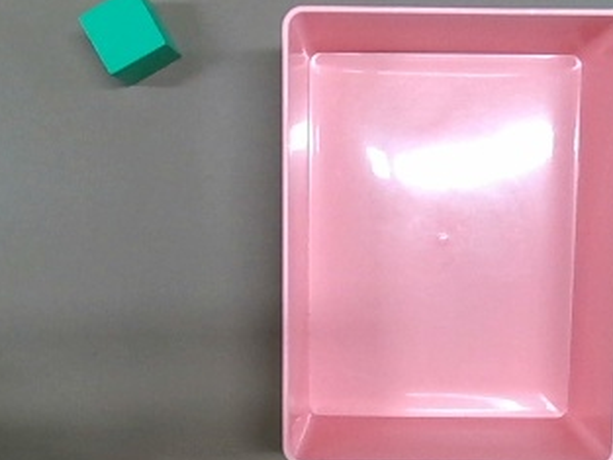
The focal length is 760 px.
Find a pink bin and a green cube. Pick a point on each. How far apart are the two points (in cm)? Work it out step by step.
Pink bin: pixel (461, 139), depth ≈ 61.2 cm
Green cube: pixel (130, 38), depth ≈ 55.8 cm
Difference across the image ≈ 25.9 cm
Depth difference = 61.2 - 55.8 = 5.4 cm
Straight-line distance = sqrt(difference across the image^2 + depth difference^2) = sqrt(25.9^2 + 5.4^2) = 26.5 cm
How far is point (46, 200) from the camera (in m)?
0.623
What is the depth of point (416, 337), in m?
0.634
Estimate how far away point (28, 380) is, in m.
0.643
